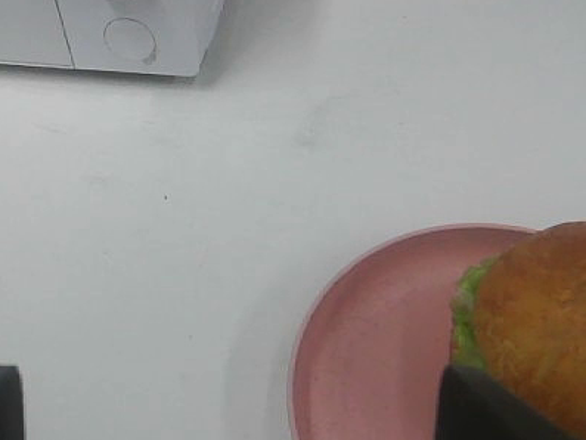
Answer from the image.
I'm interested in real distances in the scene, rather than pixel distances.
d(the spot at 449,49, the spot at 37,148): 12.2 in
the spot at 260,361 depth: 15.5 in
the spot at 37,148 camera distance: 19.6 in
